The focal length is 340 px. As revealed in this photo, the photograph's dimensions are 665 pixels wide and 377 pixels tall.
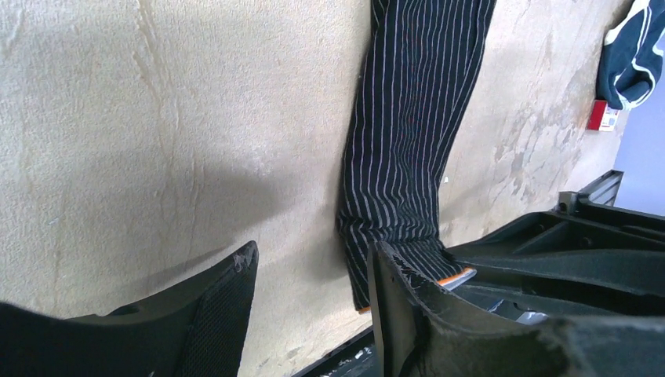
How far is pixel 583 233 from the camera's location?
0.197 meters

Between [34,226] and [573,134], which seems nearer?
[34,226]

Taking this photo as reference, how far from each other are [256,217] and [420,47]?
5.11 inches

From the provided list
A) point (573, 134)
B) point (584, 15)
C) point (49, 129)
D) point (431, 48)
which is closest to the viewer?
point (49, 129)

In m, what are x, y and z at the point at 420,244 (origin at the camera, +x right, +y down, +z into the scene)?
(0.051, 0.032, 0.205)

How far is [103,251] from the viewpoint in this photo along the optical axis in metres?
0.123

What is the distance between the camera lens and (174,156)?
130 millimetres

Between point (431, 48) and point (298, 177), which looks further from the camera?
point (431, 48)

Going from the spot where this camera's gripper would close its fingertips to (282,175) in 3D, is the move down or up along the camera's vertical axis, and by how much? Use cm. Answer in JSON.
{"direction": "up", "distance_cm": 3.3}

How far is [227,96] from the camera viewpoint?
0.136 metres

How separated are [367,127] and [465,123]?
108 millimetres

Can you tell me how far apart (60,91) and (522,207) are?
0.403 meters

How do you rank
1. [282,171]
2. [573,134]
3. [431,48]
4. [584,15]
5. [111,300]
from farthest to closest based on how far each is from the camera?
[573,134] > [584,15] > [431,48] > [282,171] > [111,300]

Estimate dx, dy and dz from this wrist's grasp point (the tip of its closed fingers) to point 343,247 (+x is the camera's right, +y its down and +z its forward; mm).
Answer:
(11, 8, 57)

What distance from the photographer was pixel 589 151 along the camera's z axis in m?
0.478

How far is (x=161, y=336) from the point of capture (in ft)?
0.210

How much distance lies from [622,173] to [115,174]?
79.1cm

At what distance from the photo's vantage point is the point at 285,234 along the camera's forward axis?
174 mm

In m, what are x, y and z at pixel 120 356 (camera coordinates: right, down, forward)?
(-0.034, 0.026, 0.052)

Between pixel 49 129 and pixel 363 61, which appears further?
pixel 363 61

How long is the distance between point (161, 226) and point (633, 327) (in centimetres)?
14.2

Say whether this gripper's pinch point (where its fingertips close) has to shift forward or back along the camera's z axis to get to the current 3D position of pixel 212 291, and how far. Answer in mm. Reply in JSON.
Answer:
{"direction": "back", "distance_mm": 58}

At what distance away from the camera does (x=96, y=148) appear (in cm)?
11.3

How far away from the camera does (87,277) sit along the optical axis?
0.400 feet

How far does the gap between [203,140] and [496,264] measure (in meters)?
0.170

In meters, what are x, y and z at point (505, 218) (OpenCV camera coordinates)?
(0.176, 0.028, 0.352)

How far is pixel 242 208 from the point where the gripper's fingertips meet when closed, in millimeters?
40
